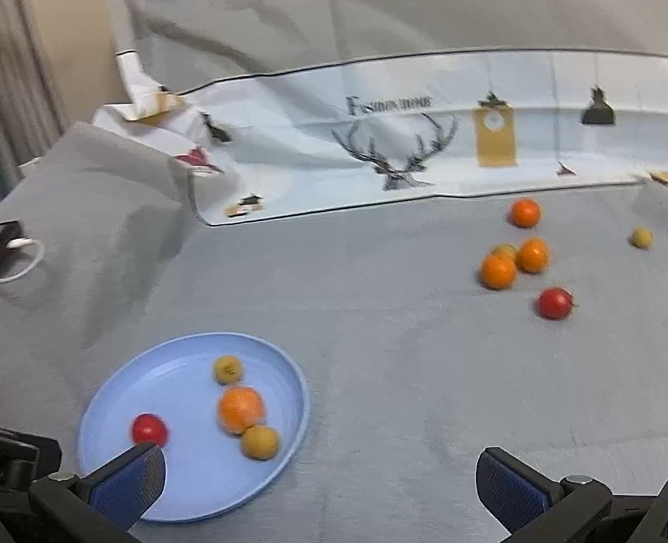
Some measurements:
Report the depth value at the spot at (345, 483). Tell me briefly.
327 mm or so.
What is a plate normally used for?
Holding or serving food
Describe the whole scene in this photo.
A light blue plate with a few small round fruits sits on a surface covered in grey cloth, and more orange, red and yellowish fruits lie on the cloth to the right. Behind them is a white band printed with a deer's head, a clock and a lamp. Dark gripper parts show at the bottom corners.
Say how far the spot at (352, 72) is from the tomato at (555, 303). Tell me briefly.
Just about 456 mm.
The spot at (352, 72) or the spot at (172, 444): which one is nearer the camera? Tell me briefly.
The spot at (172, 444).
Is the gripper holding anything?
No, nothing is held in the grippers that can be seen at the bottom of the photo.
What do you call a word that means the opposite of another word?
It is called an antonym.
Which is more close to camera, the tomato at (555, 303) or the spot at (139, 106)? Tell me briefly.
Closer: the tomato at (555, 303)
